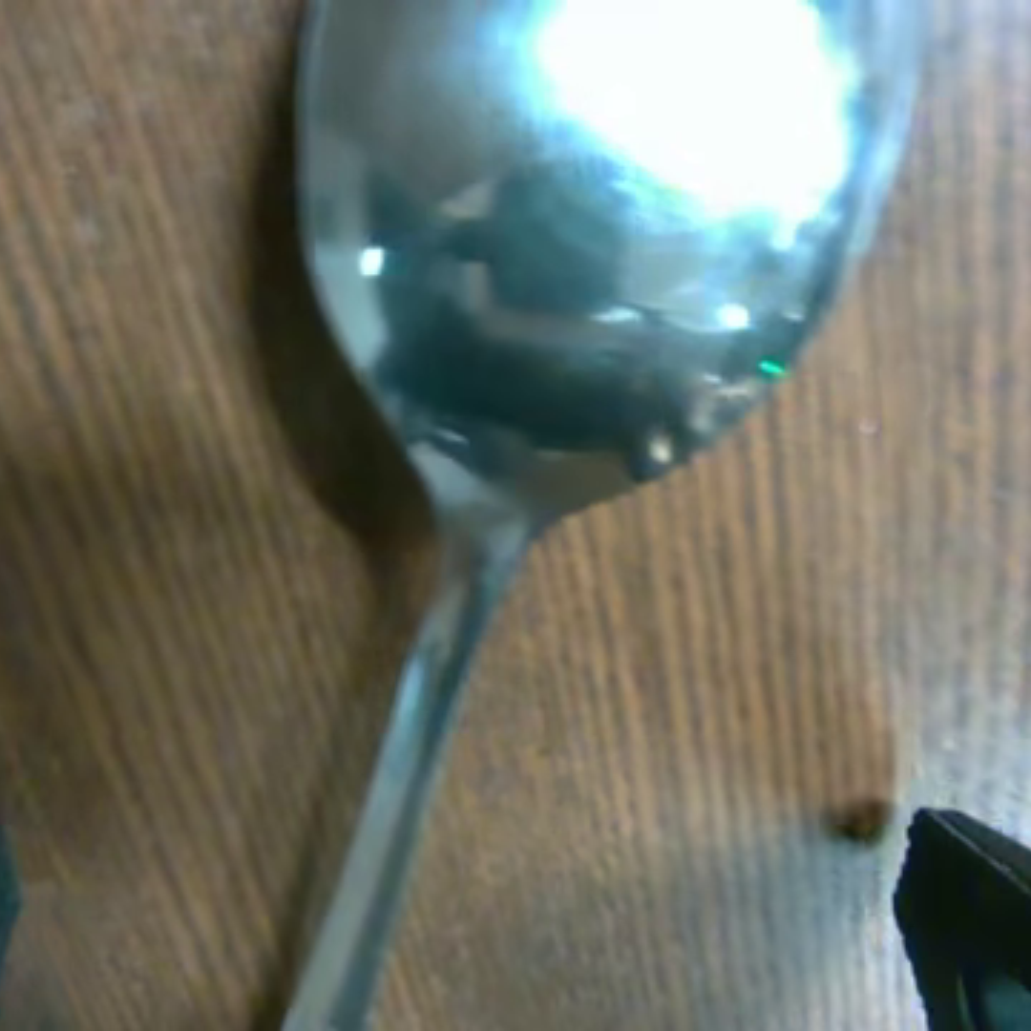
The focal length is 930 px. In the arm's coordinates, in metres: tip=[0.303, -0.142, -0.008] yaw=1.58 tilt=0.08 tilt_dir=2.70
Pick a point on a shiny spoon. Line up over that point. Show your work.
Shiny spoon: at (597, 259)
Going straight down, the gripper lands at: (441, 833)
Error right in the image ~ 0.011 m
Error up in the image ~ 0.059 m
Image right, in the arm's axes = (cos(yaw), sin(yaw)) = (cos(1.58), sin(1.58)) = (-0.009, 1.000)
Image up, in the arm's axes = (-sin(yaw), cos(yaw)) = (-1.000, -0.009)
Move = error right * image right + error up * image up = 0.011 * (-0.009, 1.000) + 0.059 * (-1.000, -0.009) = (-0.059, 0.010) m
Goal = tip + move = (0.303, -0.142) + (-0.059, 0.010) = (0.244, -0.132) m
Length of the move = sqrt((-0.059)**2 + 0.010**2) = 0.060 m
Lined up to begin with (within 0.02 m)? 0.060 >= 0.02, so no
